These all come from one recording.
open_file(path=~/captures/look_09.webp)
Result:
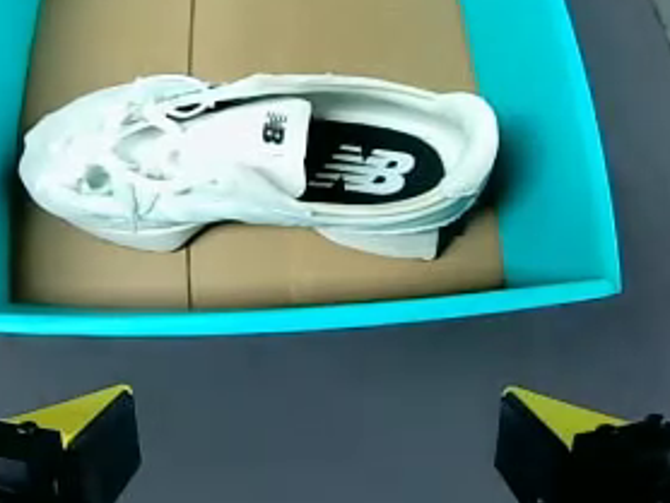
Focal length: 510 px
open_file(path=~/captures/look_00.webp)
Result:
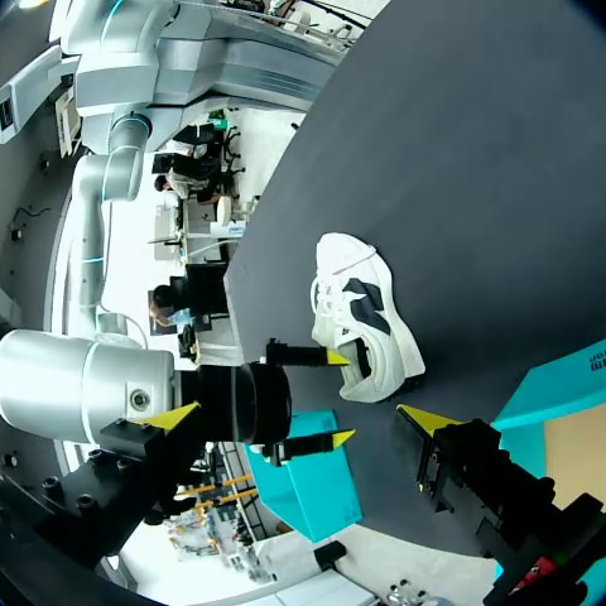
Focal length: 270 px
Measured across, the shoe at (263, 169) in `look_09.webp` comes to 75 mm.
